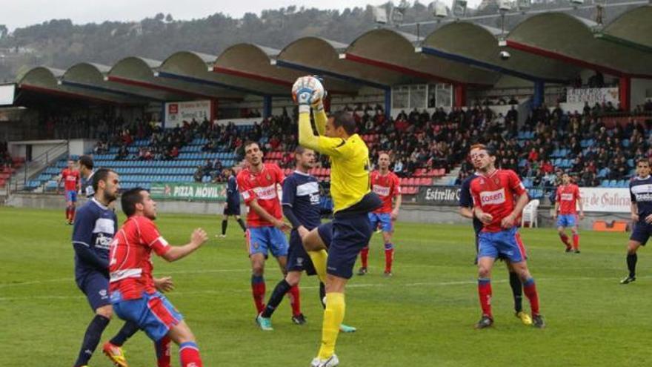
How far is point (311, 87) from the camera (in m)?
10.477
